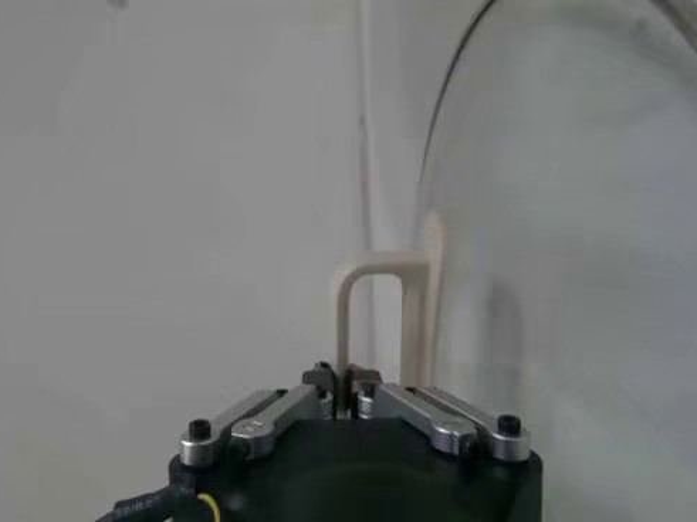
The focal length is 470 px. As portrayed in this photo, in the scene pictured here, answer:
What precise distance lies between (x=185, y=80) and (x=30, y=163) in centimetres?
19.5

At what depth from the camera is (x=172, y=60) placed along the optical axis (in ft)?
1.614

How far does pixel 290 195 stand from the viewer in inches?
21.24

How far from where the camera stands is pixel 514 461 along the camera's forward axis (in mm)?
155

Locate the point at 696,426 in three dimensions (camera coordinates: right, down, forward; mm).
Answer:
(95, 45, 134)

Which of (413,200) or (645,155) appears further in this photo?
(413,200)

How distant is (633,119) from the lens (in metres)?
0.147

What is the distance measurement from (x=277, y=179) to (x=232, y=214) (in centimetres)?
6.7

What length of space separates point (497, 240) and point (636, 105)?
0.100m

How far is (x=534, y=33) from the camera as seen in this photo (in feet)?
0.627

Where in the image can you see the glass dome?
[595, 256]

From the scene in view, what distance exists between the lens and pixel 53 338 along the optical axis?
0.531 metres

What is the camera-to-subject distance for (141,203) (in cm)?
51.7

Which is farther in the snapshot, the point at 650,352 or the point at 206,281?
the point at 206,281

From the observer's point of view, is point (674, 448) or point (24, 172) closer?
point (674, 448)

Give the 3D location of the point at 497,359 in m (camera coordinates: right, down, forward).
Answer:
(0.077, 0.051, 0.250)

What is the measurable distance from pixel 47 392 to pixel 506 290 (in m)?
0.563

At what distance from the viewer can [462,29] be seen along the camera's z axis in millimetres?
259
